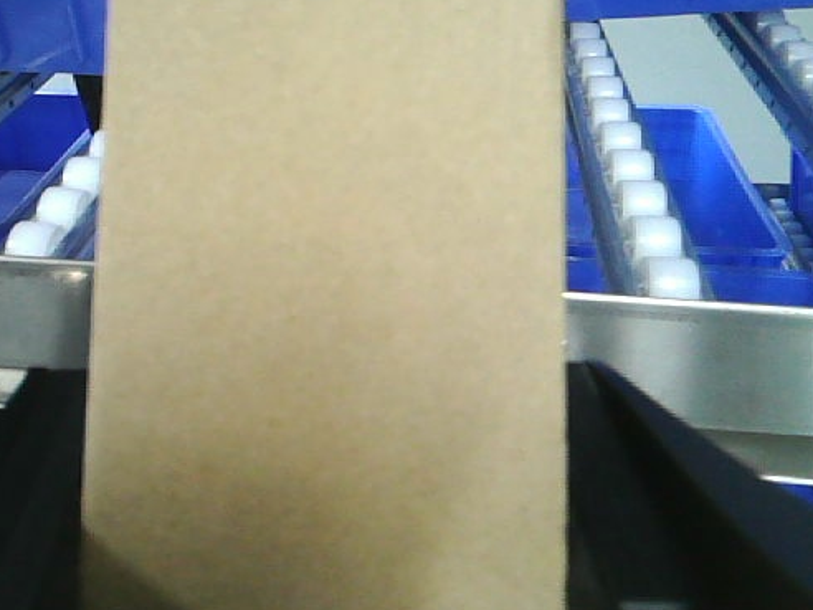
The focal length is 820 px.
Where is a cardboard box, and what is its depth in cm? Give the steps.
Pixel: (331, 205)
Edge pixels: (99, 223), (562, 223)
Apparent size = 562 − 99 = 463 px
True size ≈ 4.8 cm
Depth = focal length × true size ÷ apparent size = 820 × 4.8 ÷ 463 = 8.5 cm
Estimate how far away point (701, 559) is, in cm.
7.3
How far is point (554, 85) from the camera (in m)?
0.085
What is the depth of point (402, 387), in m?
0.085
